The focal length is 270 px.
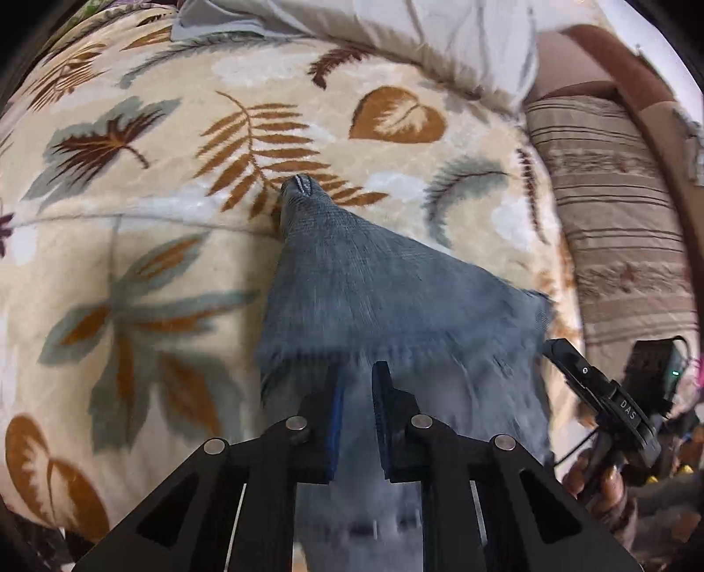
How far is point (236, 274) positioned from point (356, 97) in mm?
258

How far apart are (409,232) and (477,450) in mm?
207

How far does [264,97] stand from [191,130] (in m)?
0.086

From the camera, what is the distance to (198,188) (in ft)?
0.531

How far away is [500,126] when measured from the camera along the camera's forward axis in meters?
0.434

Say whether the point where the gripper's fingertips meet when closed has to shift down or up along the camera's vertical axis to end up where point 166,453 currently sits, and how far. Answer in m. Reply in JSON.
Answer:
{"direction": "down", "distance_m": 0.060}

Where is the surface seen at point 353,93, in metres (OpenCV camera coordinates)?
(0.000, -0.245, 0.265)

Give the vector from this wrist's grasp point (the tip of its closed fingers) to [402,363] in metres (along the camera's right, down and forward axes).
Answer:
(0.026, 0.001, 0.011)

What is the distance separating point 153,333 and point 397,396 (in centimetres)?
14.2

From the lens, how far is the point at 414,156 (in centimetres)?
27.8

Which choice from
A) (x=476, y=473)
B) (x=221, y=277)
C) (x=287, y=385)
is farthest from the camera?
(x=221, y=277)

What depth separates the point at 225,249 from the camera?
0.163 m

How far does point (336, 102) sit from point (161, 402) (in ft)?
1.044

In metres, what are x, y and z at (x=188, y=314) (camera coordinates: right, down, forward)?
(-0.099, 0.011, 0.144)

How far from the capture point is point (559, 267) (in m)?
0.379

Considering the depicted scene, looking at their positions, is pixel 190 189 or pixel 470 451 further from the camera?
pixel 190 189

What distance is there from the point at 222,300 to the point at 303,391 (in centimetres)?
7.9

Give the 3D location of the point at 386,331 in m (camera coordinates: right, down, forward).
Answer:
(0.017, 0.018, 0.138)

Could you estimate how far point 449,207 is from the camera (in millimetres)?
279

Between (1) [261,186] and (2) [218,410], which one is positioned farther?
(1) [261,186]

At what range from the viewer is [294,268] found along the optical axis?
13.1cm

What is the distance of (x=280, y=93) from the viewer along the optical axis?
0.716ft

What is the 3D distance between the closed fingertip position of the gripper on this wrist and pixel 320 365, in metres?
0.017

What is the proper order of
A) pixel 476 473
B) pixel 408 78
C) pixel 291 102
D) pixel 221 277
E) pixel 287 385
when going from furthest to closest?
pixel 408 78, pixel 291 102, pixel 221 277, pixel 287 385, pixel 476 473

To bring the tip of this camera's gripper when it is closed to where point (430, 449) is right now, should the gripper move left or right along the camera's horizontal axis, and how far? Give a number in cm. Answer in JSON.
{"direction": "right", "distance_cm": 2.1}

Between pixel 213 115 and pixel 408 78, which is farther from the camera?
pixel 408 78

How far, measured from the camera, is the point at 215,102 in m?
0.181
